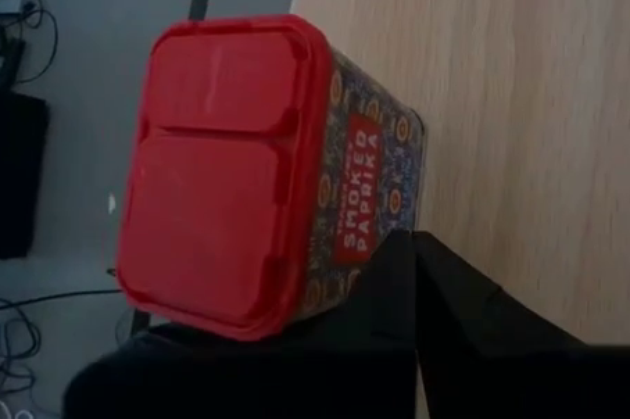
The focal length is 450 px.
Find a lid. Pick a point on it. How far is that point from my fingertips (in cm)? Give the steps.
Where the fingertips would meet: at (415, 252), depth ≈ 11.0 cm
Lid: at (233, 113), depth ≈ 8.6 cm
Forward = object depth - fingertip depth = 8.6 - 11.0 = -2.4 cm
Right of the fingertips ≈ -3.7 cm
Down from the fingertips ≈ -3.1 cm
Straight-line distance = √(forward² + right² + down²) = √((-2.4)² + (-3.7)² + (-3.1)²) = 5.4 cm
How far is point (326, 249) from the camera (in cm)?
9.5
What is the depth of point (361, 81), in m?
0.11
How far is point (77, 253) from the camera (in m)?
1.54
